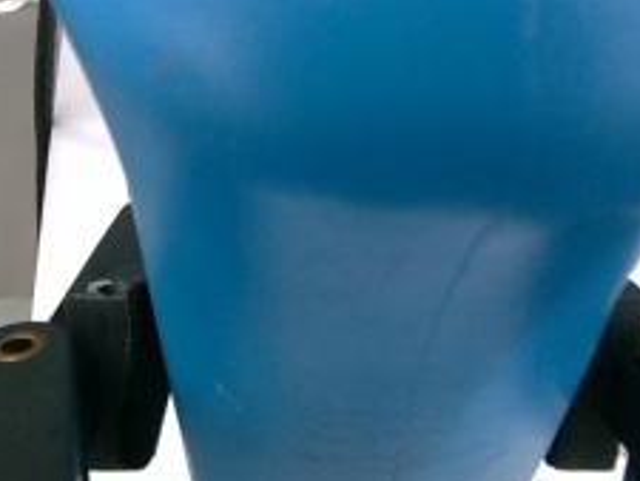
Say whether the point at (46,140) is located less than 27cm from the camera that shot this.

no

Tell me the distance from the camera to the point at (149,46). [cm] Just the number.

4.0

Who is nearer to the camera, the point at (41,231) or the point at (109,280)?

point at (109,280)

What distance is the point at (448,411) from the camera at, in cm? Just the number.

6.6

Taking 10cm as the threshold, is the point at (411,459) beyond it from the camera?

no

